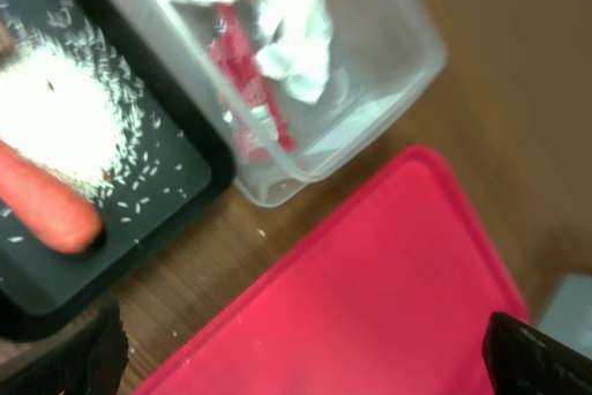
**Question:** In the wrist camera image, what side-to-side and up-down translation aligns the tool tip with the red wrapper near (249,89)?
**Answer:** left: 0.046 metres; up: 0.017 metres

**Question:** Can you confirm the black tray near (5,297) lies to the right of the end effector? Yes or no?
**Answer:** no

**Question:** What's the approach-axis offset to the black tray near (5,297) from the fingertips?
**Answer:** 0.118 metres

**Question:** In gripper-forward terms, how far away is the red wrapper near (249,89) from the tips?
**Answer:** 0.251 metres

